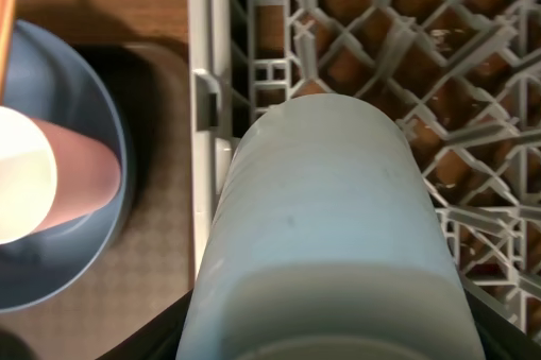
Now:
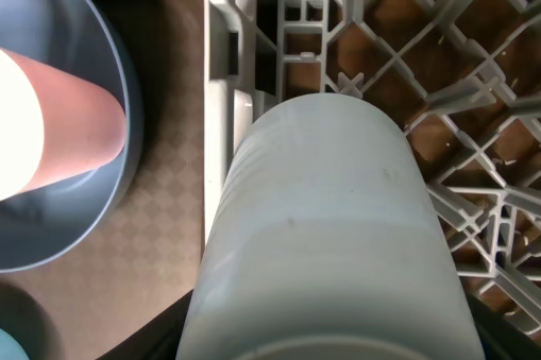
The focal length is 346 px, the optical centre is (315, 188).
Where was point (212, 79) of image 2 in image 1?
[198, 129]
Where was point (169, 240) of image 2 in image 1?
[158, 274]
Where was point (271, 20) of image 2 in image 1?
[243, 81]
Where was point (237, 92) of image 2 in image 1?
[218, 140]
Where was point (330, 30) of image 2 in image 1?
[292, 86]
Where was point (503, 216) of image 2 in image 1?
[448, 230]
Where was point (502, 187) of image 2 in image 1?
[444, 206]
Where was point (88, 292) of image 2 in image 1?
[80, 330]
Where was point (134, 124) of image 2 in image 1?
[129, 171]
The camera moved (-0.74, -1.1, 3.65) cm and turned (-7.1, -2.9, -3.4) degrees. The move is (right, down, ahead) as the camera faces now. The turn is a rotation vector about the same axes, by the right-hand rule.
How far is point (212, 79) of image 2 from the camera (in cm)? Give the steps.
Same point in image 1: (198, 129)
Lens distortion: small
Without the rotation = (198, 129) rotated by (7.1, 2.9, 3.4) degrees = (219, 78)
Disparity in x = 219 - 212 = 7 px, too small to triangulate
Depth ≈ 13.6 cm
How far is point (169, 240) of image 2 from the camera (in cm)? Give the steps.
Same point in image 1: (158, 274)
Lens distortion: small
Without the rotation = (158, 274) rotated by (7.1, 2.9, 3.4) degrees = (178, 220)
Disparity in y = 220 - 240 = -20 px
Pixels from centre = 220 - 188 = 32 px
Depth = (focal length · move down - pixels from centre · move ahead) / disparity = (346 · (-1.1) - 32 · 3.65) / (-20) = (-380.6 - 116.8) / (-20) = -497.4 / (-20) = 24.9 cm
